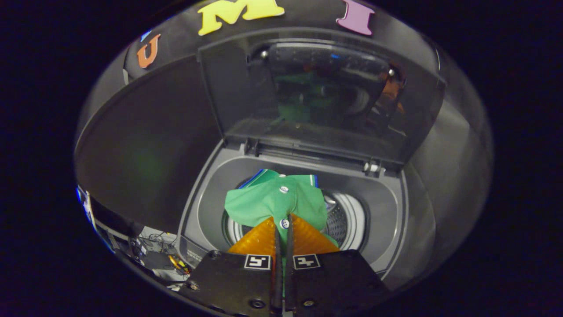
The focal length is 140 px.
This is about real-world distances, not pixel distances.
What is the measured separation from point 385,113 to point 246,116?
0.228m

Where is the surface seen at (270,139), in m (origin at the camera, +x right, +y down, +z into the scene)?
(-0.027, -0.043, 0.251)

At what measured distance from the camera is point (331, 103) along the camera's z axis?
0.178 m

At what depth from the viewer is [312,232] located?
0.341 ft

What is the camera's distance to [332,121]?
0.201 m

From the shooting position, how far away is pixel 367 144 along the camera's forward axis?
0.671ft

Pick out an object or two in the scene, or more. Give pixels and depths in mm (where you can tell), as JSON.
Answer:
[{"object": "white button", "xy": [284, 223], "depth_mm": 119}, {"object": "washing machine lid", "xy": [321, 93], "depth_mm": 170}, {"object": "green shirt", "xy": [268, 200]}, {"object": "drum", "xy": [340, 220], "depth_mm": 255}]

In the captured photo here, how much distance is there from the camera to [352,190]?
0.249m

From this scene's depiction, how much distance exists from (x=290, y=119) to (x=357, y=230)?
0.273 meters

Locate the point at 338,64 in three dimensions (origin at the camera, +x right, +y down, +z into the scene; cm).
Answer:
(6.4, -13.3, 12.1)

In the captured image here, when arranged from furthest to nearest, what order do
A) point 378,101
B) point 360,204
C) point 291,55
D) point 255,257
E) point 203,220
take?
point 360,204, point 203,220, point 378,101, point 291,55, point 255,257

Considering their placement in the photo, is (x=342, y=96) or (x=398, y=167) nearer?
(x=342, y=96)

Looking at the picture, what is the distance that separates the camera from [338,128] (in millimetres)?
208

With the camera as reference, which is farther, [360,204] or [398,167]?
[360,204]

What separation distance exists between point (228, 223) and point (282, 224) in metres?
0.183

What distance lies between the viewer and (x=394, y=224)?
15.0 centimetres

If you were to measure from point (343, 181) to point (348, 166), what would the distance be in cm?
3.4

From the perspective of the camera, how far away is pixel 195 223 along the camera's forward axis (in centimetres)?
18.2
